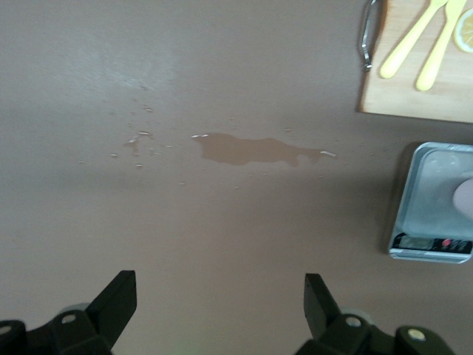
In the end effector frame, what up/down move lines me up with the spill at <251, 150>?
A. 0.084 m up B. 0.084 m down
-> A
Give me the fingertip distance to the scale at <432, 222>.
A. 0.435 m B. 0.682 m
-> A
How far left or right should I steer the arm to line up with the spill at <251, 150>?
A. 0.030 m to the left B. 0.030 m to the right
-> B
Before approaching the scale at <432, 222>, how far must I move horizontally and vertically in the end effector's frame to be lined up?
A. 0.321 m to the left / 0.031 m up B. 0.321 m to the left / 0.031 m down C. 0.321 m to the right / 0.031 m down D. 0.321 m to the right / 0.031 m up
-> C
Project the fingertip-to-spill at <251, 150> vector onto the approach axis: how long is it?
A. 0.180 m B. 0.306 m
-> B
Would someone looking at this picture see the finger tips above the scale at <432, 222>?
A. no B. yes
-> A
